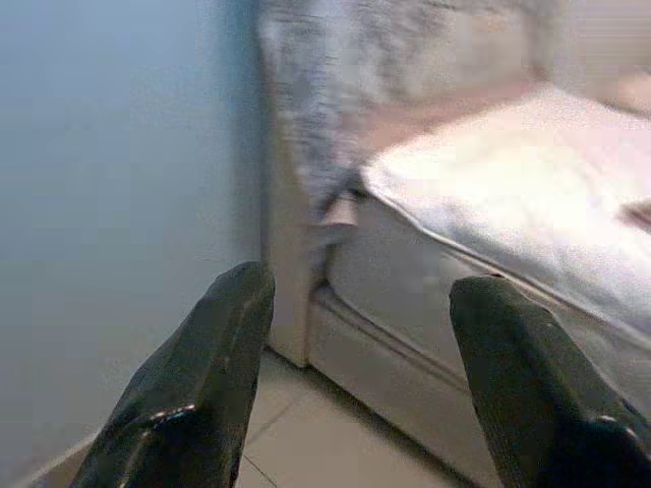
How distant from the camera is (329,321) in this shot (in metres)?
0.911

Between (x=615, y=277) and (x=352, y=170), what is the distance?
42.6 centimetres

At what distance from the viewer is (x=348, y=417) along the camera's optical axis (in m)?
0.935

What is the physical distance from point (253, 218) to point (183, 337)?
79.7cm

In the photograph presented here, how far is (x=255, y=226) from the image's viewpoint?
34.20 inches

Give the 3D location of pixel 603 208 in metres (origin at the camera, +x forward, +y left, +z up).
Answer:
(0.660, -0.441, 0.056)

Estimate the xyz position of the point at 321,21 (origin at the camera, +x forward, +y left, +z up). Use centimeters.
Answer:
(61.6, 1.1, 33.2)

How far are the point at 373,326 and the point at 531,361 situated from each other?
787 millimetres

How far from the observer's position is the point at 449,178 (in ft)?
2.374

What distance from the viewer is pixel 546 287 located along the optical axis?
0.606 m

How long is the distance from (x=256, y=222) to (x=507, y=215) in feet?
1.575

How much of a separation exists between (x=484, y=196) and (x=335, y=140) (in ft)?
0.871

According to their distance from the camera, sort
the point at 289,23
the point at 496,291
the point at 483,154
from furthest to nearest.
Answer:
the point at 483,154, the point at 289,23, the point at 496,291

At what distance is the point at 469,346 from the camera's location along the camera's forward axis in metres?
0.092

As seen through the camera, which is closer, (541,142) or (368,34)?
(368,34)

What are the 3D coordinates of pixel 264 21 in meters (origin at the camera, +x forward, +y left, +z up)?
(0.598, 0.093, 0.323)

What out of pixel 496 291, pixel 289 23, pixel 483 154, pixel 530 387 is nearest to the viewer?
pixel 530 387

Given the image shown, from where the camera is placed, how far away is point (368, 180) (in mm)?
726

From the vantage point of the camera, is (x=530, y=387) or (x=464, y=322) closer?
(x=530, y=387)

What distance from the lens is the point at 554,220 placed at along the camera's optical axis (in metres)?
0.637

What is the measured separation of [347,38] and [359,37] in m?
0.039

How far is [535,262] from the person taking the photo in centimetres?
61.1

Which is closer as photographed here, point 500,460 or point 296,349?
point 500,460
